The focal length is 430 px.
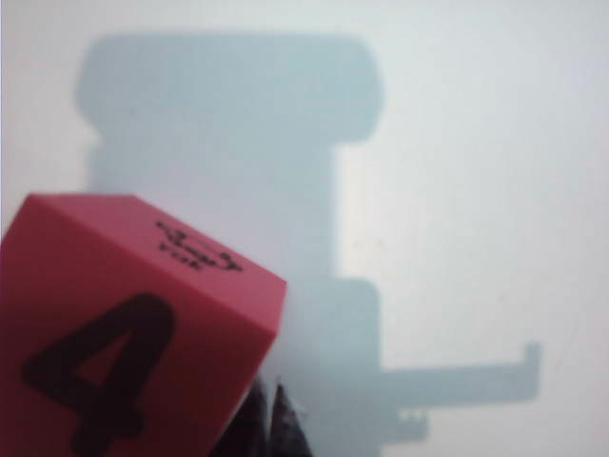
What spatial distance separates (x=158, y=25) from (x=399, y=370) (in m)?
0.12

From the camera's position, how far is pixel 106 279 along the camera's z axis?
0.08m

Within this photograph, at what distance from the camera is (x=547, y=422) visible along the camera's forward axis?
0.476 feet

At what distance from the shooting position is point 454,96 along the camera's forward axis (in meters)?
0.13

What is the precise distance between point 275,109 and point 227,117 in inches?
0.55

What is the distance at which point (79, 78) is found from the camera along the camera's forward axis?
0.12 meters

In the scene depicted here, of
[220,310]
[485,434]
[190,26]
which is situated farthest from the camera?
[485,434]

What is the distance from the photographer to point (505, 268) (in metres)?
0.14

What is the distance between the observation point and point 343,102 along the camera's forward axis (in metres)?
0.13

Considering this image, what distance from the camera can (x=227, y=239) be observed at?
0.13 m

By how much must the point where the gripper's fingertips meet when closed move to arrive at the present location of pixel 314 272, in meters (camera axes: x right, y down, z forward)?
(0.010, -0.023, 0.036)

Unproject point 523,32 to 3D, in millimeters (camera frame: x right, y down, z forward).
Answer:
(64, -58, 131)

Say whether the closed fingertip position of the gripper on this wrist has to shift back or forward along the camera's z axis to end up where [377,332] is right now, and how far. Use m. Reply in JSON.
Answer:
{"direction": "forward", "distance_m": 0.040}

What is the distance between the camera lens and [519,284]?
5.48 inches

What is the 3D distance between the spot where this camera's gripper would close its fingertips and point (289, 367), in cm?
3.9

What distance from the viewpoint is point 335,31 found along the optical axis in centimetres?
12.5

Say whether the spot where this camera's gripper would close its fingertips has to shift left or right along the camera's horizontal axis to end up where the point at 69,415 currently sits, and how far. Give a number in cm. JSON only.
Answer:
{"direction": "left", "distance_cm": 3.4}

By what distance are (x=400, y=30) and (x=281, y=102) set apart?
4.1 cm

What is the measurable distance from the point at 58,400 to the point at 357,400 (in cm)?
8.8

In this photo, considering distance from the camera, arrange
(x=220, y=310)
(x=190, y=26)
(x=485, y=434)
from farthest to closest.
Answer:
(x=485, y=434)
(x=190, y=26)
(x=220, y=310)

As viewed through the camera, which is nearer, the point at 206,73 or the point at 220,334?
the point at 220,334

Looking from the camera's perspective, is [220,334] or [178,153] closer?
[220,334]

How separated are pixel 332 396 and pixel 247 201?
67mm

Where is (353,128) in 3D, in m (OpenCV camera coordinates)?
(0.013, -0.029, 0.129)

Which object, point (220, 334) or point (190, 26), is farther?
point (190, 26)

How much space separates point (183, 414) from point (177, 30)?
0.324 ft

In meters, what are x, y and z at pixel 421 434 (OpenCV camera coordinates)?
(0.036, 0.067, 0.141)
